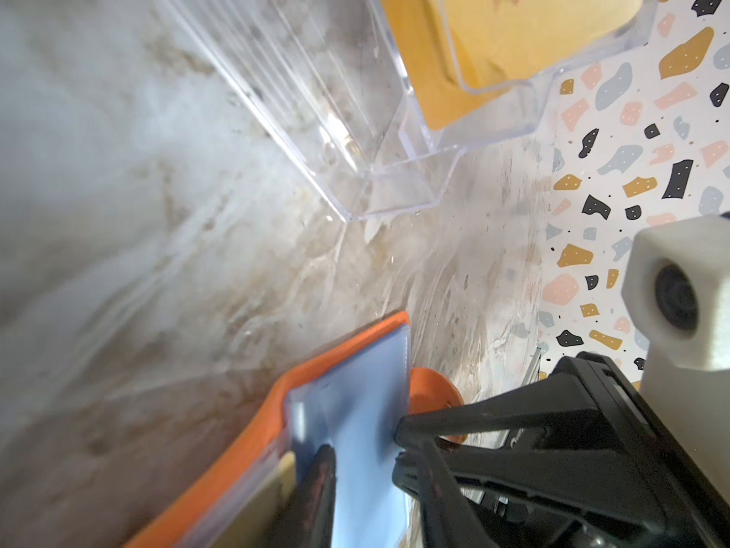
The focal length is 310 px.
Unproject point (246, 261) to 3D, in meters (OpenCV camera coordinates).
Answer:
(-0.029, -0.003, 0.077)

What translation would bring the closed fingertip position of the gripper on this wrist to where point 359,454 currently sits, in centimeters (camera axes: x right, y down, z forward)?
(-0.4, 0.8, 2.0)

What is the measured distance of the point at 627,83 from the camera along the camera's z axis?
0.475 m

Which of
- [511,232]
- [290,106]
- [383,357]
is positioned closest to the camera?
[290,106]

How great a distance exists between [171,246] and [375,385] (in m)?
0.083

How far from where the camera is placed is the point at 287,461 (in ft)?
0.244

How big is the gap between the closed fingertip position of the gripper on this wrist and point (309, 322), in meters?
0.045

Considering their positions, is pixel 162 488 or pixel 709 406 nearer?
pixel 162 488

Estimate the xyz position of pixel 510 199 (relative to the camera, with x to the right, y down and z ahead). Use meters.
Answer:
(0.137, -0.064, 0.286)

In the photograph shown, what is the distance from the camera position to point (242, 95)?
2.87 inches

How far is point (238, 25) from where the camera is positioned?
0.234ft

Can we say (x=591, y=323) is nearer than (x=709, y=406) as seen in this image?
No

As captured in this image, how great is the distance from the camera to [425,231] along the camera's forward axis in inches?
5.95

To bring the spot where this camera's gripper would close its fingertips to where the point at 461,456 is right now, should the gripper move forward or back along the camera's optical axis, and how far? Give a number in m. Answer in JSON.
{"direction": "forward", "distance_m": 0.018}

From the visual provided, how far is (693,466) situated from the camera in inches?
3.93

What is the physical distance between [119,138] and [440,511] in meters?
0.092

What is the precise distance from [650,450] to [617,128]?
1.856 feet

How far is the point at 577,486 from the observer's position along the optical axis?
0.309 feet

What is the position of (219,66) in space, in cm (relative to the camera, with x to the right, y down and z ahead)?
(-3.1, -4.1, 6.9)

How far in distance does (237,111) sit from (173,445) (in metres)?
0.070

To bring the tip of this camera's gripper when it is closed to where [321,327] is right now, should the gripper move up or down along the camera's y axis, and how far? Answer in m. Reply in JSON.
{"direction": "up", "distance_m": 0.039}

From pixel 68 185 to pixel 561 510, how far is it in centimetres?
14.7

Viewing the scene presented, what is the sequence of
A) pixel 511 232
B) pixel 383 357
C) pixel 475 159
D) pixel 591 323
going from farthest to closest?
pixel 591 323
pixel 511 232
pixel 475 159
pixel 383 357

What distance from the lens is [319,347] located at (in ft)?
0.325

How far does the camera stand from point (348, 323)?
11.0 centimetres

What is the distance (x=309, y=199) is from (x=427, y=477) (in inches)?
3.06

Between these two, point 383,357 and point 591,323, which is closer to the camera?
point 383,357
